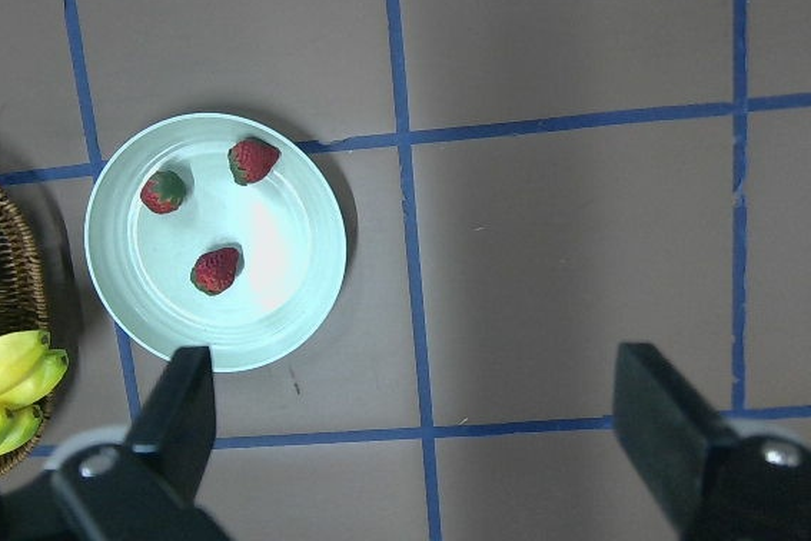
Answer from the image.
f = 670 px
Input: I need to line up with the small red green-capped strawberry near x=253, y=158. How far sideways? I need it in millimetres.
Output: 97 millimeters left
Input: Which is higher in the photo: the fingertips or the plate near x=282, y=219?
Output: the plate near x=282, y=219
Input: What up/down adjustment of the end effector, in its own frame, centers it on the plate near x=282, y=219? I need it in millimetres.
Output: 51 millimeters down
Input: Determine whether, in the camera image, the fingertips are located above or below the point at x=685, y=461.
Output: above
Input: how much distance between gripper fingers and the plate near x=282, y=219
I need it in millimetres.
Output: about 355 millimeters
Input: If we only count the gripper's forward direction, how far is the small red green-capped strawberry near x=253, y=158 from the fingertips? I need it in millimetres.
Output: about 320 millimeters
